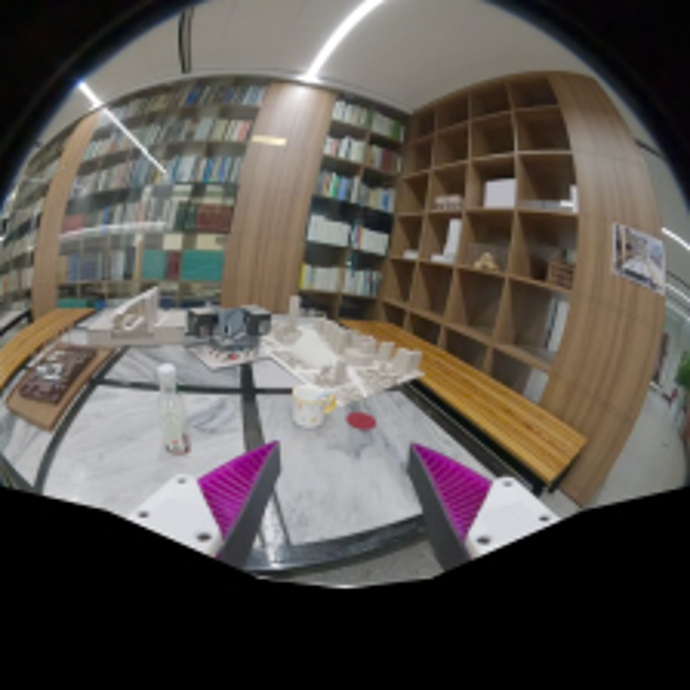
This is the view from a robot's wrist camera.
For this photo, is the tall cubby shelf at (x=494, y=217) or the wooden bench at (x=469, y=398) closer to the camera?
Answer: wooden bench
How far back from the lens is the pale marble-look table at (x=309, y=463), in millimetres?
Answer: 574
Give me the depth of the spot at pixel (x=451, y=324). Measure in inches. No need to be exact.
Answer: 82
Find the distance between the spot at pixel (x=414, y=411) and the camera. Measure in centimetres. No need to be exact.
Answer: 89
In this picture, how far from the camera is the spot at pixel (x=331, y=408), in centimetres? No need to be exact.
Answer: 77
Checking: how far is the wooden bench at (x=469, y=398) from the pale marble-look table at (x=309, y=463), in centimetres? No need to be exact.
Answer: 97
